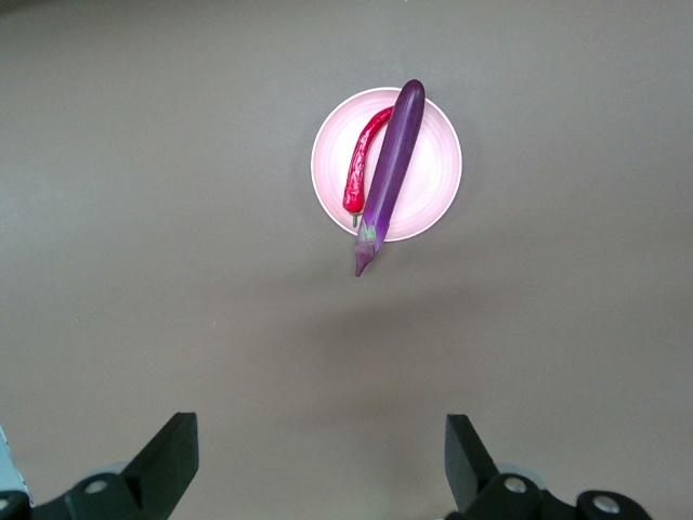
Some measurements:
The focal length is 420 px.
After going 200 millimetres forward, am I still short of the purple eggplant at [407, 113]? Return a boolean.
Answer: True
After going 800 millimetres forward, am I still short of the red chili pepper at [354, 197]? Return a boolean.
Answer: False
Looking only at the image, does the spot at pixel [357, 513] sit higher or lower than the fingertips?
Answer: Lower
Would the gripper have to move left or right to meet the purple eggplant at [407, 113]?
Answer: right
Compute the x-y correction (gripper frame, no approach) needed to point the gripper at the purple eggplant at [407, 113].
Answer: Right by 79 millimetres, then up by 215 millimetres
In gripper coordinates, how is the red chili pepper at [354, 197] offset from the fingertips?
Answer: Right by 16 millimetres, then up by 116 millimetres, then forward by 405 millimetres
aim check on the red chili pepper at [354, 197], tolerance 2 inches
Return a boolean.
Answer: False
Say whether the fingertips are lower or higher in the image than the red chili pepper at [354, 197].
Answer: Lower
